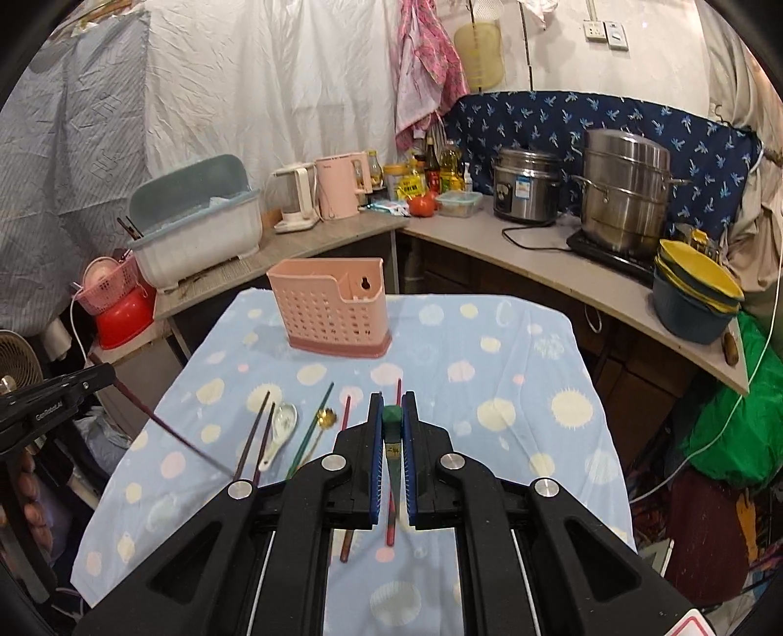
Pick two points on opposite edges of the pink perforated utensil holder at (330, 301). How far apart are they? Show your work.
True size ≈ 16.1 cm
Edge pixels: (329, 258), (329, 354)
Size in the image = 354 - 258 = 96 px
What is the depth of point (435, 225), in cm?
96.1
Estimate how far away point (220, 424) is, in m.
0.390
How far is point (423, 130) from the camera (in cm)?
121.8
